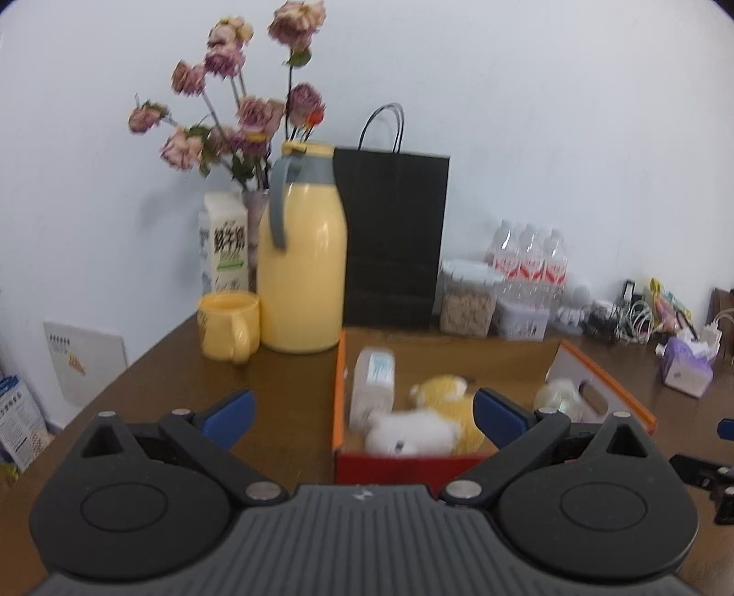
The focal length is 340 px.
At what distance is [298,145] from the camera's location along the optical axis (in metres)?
0.431

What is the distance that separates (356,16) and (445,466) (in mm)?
840

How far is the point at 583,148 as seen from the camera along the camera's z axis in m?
0.636

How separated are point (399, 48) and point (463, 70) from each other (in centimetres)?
14.8

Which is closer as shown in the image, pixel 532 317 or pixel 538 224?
pixel 532 317

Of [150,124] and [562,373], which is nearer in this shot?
[562,373]

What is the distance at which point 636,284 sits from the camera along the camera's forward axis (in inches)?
28.82

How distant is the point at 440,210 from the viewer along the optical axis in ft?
1.919

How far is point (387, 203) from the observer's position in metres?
0.596

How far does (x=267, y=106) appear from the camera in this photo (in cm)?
45.4

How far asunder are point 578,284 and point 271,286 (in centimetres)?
65.9

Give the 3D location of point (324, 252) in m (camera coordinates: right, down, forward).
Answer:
(-0.058, -0.077, 0.492)

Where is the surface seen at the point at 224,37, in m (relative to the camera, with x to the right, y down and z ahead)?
(-0.225, -0.429, 0.387)

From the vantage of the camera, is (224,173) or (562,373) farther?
(224,173)

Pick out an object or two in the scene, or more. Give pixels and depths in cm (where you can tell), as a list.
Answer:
- white bottle (374, 381): 33.2 cm
- yellow-and-white plush toy (466, 419)
- milk carton (225, 248): 55.3 cm

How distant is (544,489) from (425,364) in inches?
16.03

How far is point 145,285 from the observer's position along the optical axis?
0.762 metres

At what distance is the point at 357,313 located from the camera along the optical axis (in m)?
0.650
